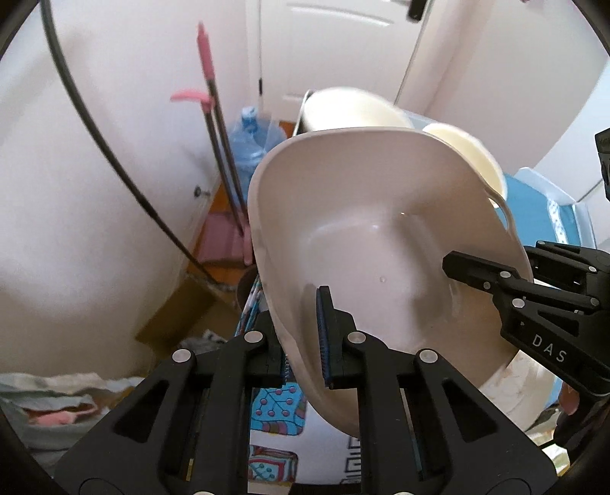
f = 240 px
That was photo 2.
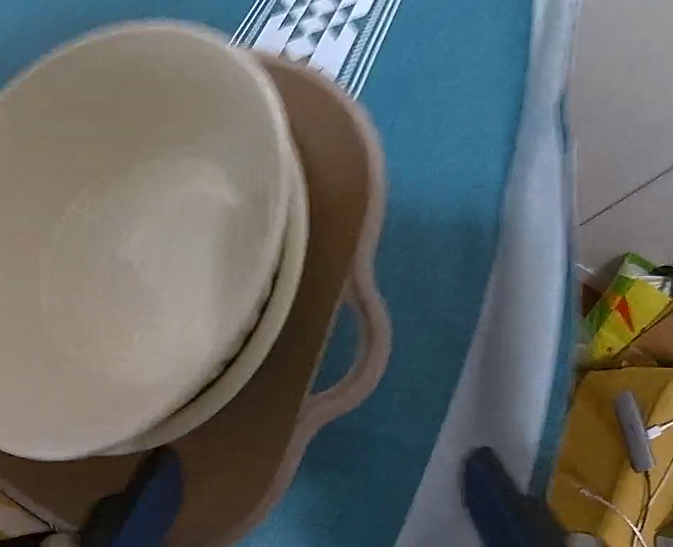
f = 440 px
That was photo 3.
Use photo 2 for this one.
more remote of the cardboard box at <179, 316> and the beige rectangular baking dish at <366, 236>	The cardboard box.
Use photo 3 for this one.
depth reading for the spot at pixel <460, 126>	7.1 in.
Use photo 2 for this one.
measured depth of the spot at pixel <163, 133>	24.6 in.
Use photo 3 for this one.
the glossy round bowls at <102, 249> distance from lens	5.3 in.
